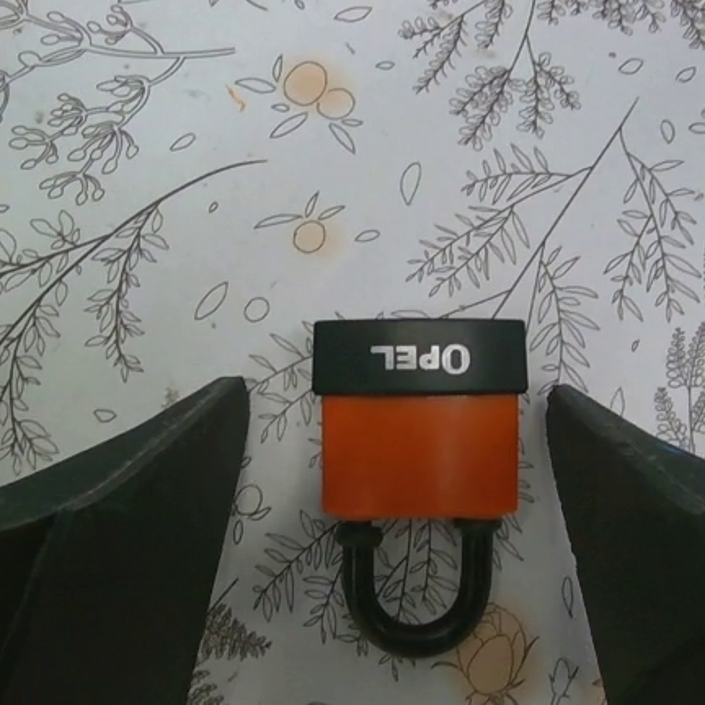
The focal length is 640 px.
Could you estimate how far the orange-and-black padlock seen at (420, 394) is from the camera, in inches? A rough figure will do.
5 inches.

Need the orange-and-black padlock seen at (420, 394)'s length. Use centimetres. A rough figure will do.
7 centimetres.

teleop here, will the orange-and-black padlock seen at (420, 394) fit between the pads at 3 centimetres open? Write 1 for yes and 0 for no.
0

